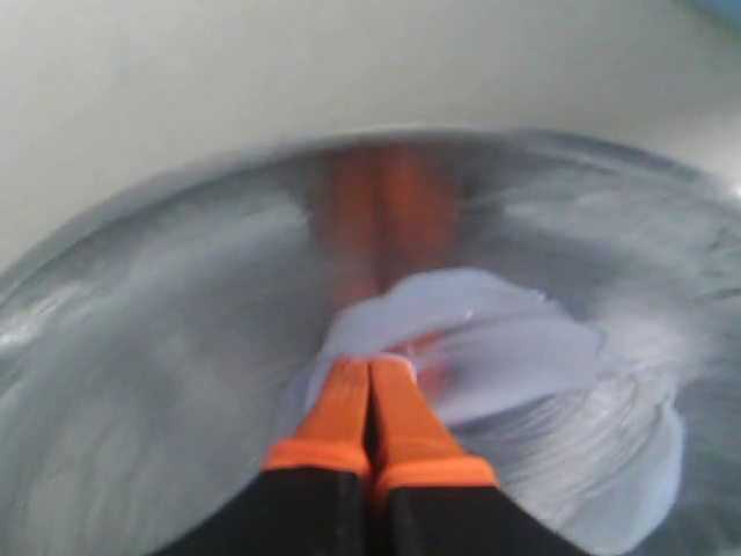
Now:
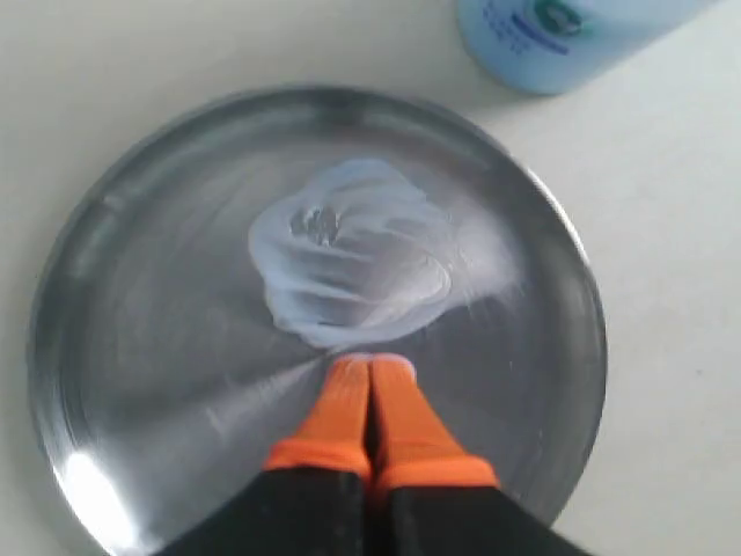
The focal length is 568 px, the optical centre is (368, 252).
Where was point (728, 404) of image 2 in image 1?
out of view
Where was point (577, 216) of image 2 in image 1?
out of view
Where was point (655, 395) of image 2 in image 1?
out of view
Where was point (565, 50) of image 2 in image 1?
out of view
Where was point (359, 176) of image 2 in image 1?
[443, 316]
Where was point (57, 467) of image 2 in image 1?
out of view
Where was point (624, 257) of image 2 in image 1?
out of view
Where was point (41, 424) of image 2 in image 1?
out of view
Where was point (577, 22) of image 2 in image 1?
out of view
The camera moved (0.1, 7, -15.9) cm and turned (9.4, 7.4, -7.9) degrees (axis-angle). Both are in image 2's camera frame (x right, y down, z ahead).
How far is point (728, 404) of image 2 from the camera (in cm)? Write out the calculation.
Same point in image 1: out of view, so can't triangulate
Estimated depth ≈ 28.7 cm
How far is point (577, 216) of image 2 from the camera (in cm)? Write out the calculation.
Same point in image 1: out of view, so can't triangulate
Estimated depth ≈ 28.2 cm
